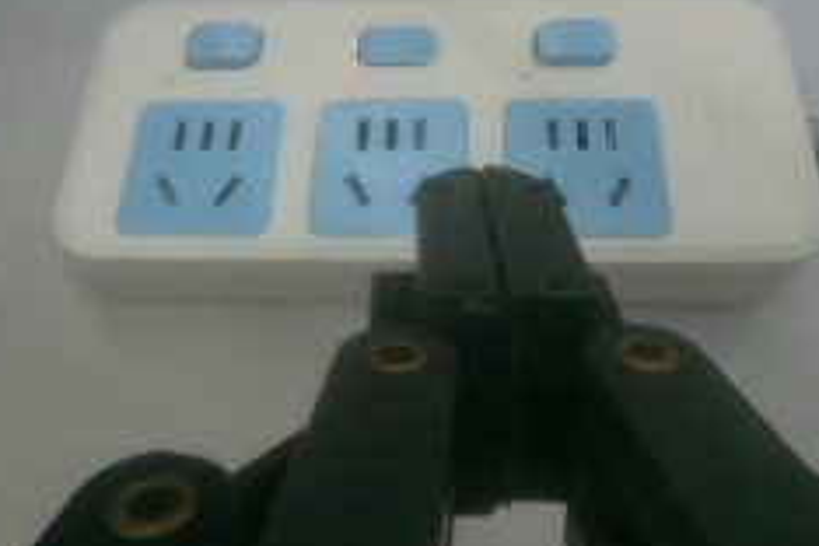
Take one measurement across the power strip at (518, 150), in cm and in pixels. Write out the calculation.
True size ≈ 16.5 cm
Opposite edges: (71, 150), (810, 150)
Size in the image = 810 − 71 = 739 px
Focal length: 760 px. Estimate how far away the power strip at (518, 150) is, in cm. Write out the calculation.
Distance from the camera = focal length × true size / size in the image = 760 × 16.5 / 739 = 17.0 cm
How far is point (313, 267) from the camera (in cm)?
16.2
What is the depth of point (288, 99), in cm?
17.7
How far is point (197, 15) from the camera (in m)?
0.190
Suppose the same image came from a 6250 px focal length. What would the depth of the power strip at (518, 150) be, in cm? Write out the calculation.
Distance from the camera = focal length × true size / size in the image = 6250 × 16.5 / 739 = 139.5 cm
